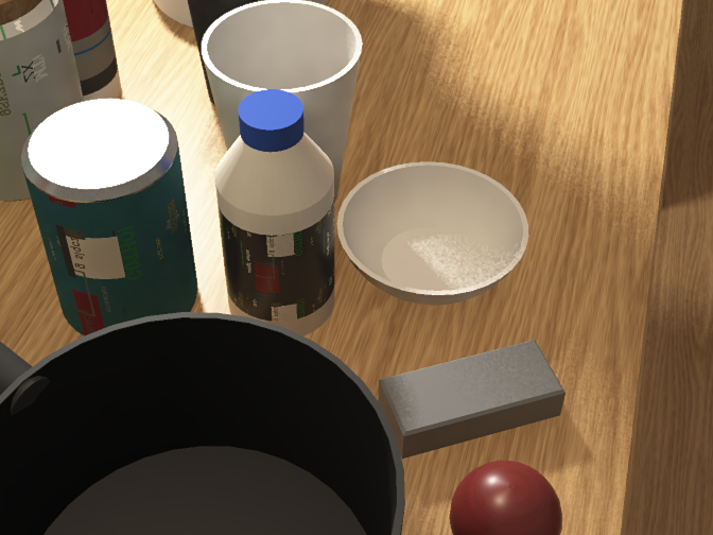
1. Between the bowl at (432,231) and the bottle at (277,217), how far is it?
5.6 in
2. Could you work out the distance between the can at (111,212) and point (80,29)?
8.2 in
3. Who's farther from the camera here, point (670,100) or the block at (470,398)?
Point (670,100)
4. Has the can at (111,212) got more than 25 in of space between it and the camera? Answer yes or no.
No
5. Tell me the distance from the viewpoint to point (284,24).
24.4 in
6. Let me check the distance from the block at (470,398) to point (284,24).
9.4 in
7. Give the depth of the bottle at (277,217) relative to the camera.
20.2 in
